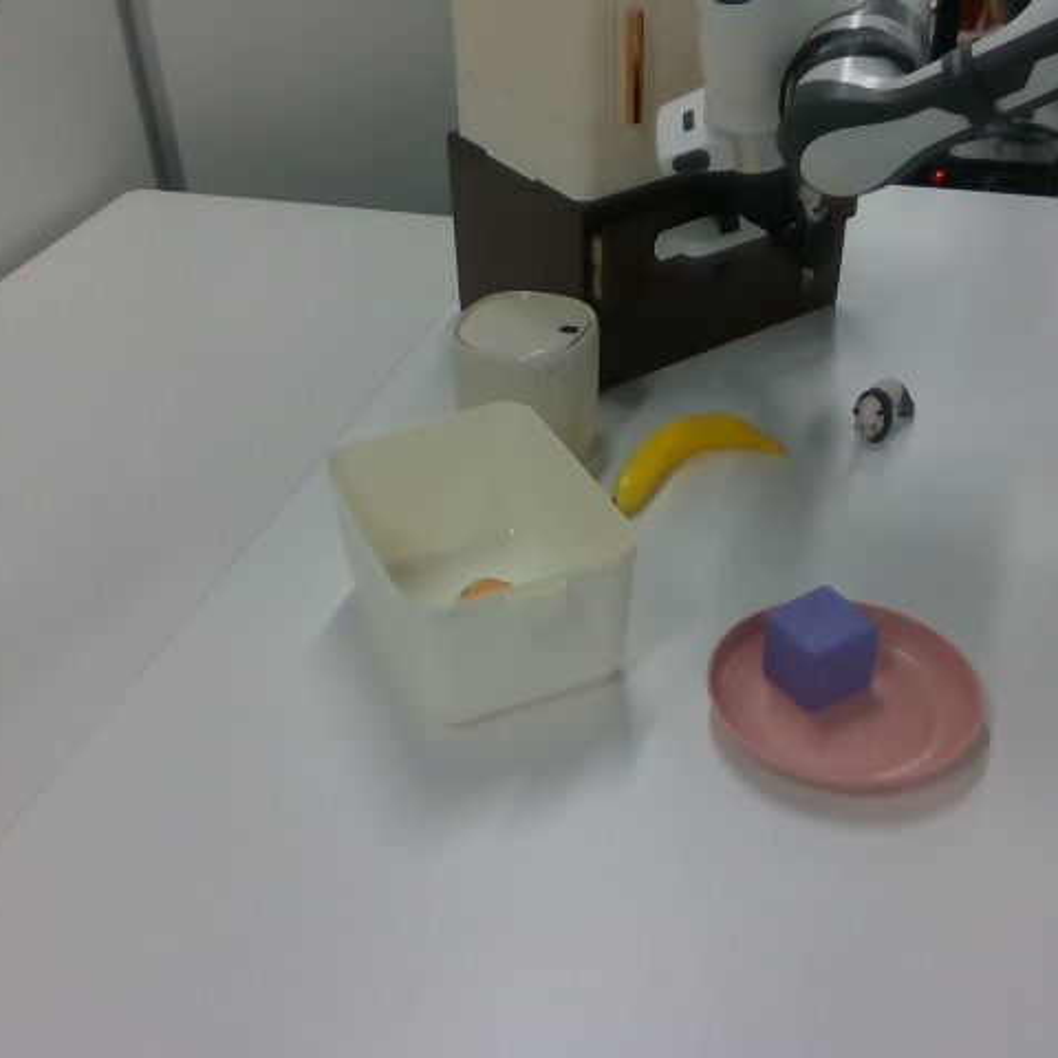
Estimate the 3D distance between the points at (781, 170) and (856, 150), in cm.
17.9
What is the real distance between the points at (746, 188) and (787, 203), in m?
0.05
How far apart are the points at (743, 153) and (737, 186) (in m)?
0.06
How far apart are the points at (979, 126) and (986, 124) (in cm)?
0.5
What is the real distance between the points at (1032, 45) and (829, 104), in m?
0.14
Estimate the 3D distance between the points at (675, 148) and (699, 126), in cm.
2.7
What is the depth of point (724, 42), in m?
1.03
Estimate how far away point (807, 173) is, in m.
1.02
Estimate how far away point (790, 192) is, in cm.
118.6
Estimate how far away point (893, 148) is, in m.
0.98
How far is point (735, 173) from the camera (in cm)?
116.8
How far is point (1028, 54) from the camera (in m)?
0.91
